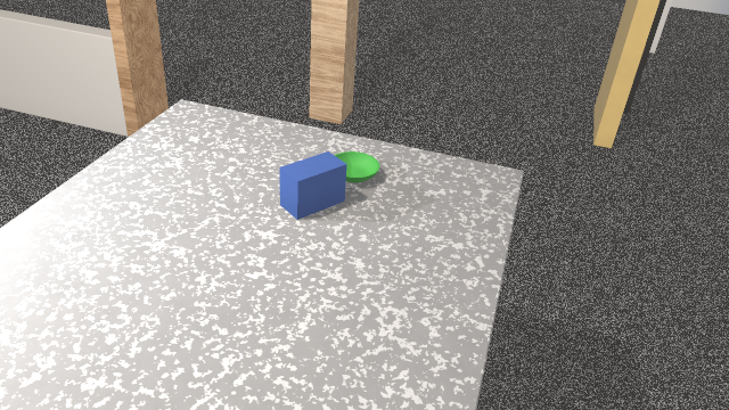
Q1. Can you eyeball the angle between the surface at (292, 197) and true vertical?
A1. roughly 0°

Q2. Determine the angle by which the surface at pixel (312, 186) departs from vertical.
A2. roughly 0°

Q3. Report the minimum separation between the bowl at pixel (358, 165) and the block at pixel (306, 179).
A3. roughly 2.0 cm

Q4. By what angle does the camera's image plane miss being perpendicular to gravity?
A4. roughly 56°

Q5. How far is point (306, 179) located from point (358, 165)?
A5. roughly 20.9 cm

